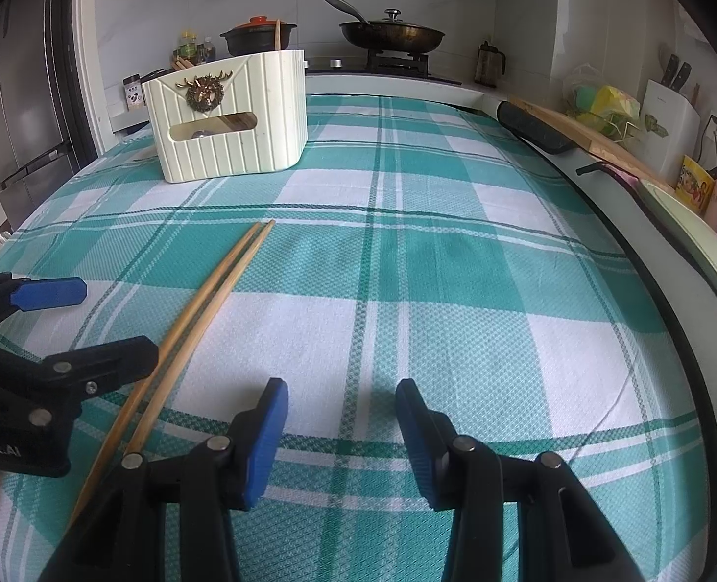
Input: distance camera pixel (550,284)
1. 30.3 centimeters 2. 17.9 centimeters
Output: 2
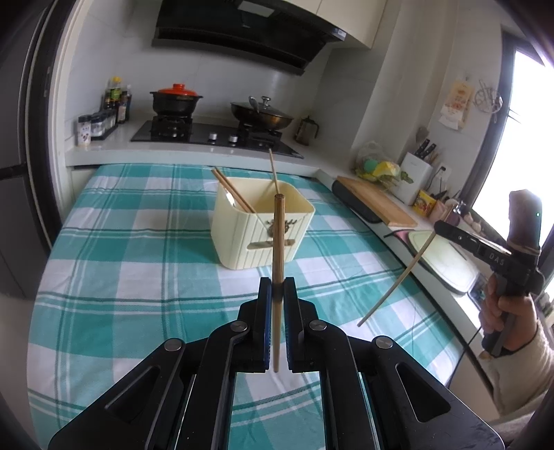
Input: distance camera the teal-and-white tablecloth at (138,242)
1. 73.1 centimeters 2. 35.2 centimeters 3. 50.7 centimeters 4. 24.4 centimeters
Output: 2
